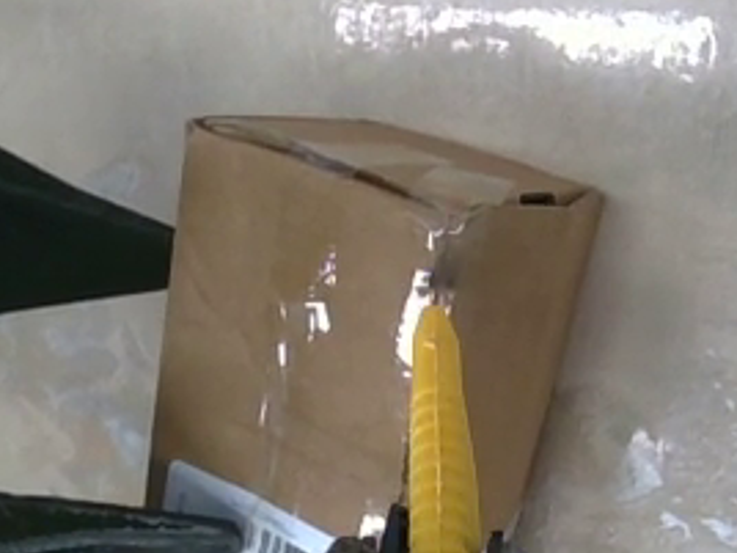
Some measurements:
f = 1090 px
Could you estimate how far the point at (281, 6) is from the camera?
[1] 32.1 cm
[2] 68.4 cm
1
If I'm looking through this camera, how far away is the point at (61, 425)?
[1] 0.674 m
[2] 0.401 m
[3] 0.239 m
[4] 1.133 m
2
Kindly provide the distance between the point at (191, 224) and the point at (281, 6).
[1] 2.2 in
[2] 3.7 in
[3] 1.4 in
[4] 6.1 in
2
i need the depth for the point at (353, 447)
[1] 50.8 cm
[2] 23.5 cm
2
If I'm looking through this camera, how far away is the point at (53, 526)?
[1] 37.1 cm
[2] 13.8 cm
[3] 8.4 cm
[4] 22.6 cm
4
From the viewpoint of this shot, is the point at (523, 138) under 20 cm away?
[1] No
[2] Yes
1
